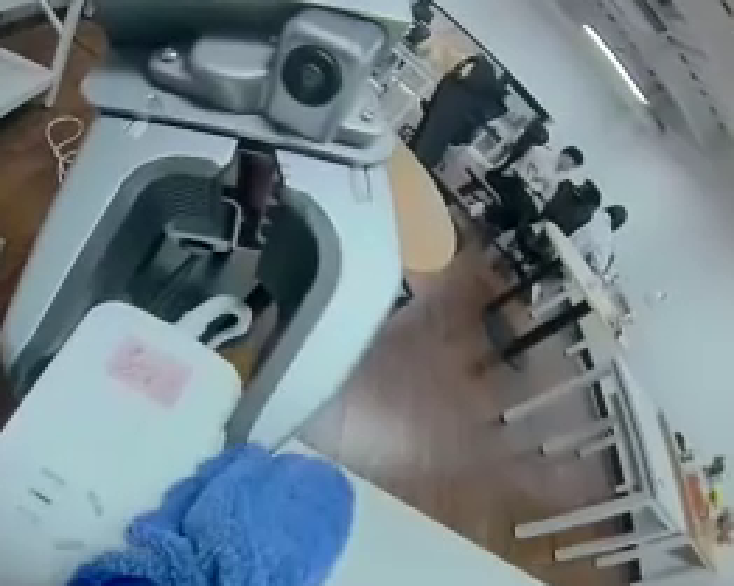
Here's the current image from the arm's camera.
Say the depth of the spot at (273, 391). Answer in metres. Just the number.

0.114

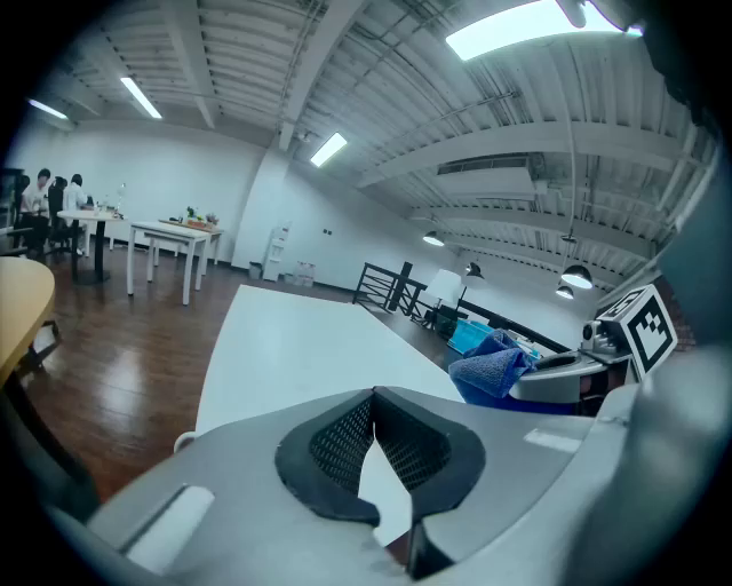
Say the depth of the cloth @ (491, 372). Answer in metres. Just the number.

0.135

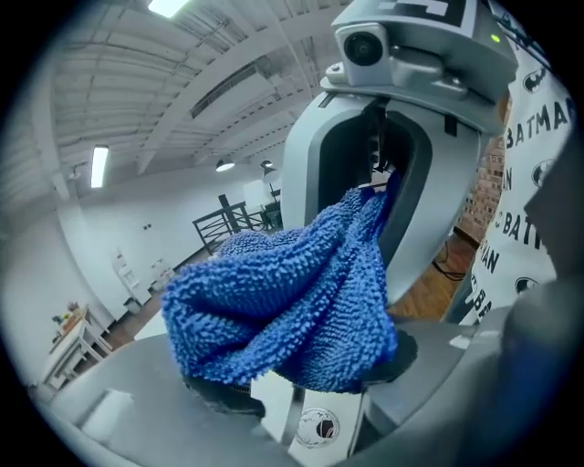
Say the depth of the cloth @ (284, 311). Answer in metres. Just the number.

0.055

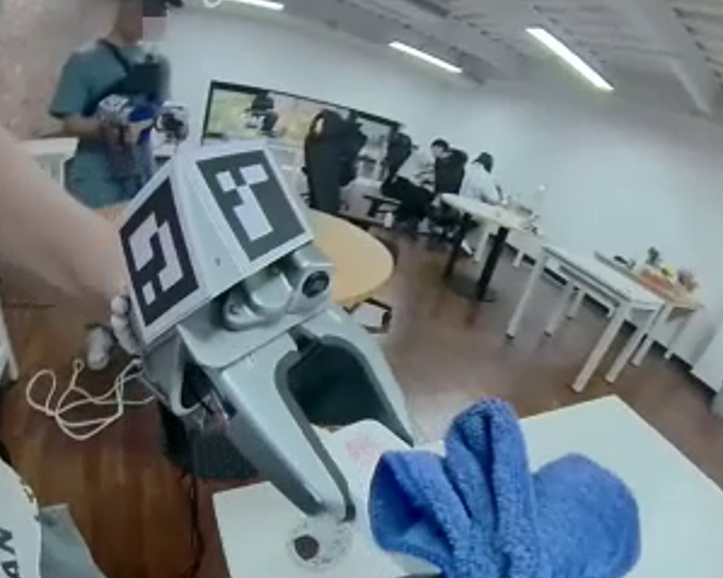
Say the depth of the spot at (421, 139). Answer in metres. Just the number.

6.169

